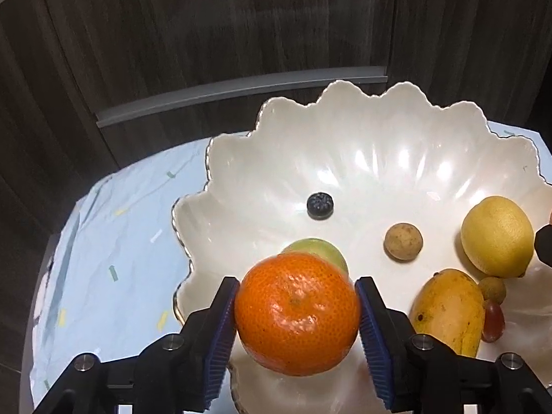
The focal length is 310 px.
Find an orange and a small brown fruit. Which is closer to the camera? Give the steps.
Orange: pixel (296, 313), depth ≈ 9.0 cm
Small brown fruit: pixel (403, 241), depth ≈ 20.2 cm
Depths: 9.0 < 20.2
Answer: orange
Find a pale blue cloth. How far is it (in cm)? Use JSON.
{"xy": [114, 257], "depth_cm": 22.8}
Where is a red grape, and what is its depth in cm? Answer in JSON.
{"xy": [492, 319], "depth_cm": 16.0}
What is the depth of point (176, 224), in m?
0.168
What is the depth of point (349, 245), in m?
0.227
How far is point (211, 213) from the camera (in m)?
0.195
